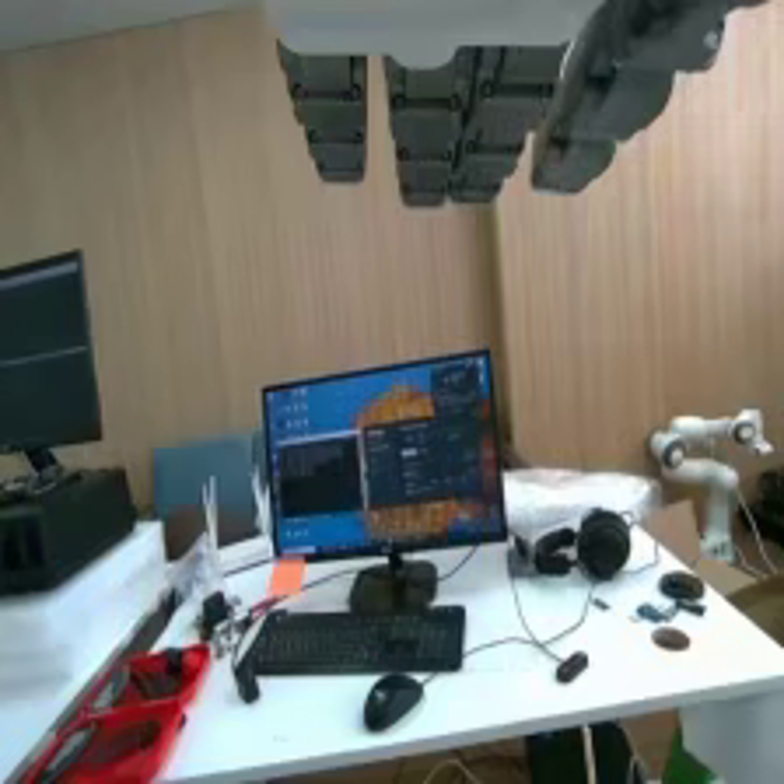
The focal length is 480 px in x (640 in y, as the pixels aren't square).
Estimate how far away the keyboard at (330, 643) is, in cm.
98.3
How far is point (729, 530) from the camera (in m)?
2.48
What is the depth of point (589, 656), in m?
0.83
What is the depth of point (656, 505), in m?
1.21
